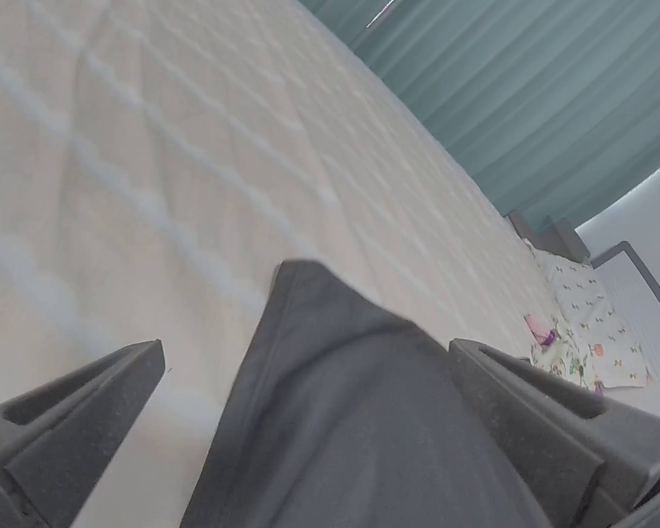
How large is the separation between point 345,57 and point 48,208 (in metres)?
0.939

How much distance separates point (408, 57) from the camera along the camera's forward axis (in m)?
1.201

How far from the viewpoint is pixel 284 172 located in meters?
0.292

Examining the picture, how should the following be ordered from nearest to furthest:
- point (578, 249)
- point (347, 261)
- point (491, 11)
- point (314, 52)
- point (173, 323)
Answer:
point (173, 323), point (347, 261), point (314, 52), point (491, 11), point (578, 249)

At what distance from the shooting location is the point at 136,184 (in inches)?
6.71

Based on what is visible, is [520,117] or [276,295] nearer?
[276,295]

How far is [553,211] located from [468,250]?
1.479m

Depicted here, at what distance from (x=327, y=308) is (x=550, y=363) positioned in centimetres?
58.7

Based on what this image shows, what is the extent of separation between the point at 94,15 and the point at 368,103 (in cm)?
60.4

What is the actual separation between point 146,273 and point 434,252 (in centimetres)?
41.1

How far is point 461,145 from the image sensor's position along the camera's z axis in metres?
1.453

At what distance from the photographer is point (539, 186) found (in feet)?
5.020

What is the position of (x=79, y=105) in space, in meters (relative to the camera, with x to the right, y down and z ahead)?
(-0.173, -0.102, 0.155)

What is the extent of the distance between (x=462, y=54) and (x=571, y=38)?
53.6 cm

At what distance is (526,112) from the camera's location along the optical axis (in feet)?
4.146

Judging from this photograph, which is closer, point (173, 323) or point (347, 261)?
point (173, 323)

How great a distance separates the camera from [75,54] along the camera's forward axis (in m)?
0.162

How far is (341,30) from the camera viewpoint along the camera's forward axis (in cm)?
116.3

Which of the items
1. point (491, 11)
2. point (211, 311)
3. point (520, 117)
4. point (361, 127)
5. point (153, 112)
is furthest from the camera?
point (520, 117)

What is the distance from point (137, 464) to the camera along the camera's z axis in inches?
4.61

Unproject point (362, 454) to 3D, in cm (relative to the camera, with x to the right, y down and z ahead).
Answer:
(2.3, 12.9, 20.0)

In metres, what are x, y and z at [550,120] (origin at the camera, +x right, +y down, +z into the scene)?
(1.116, -0.650, 1.257)

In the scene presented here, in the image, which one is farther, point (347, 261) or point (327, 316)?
point (347, 261)
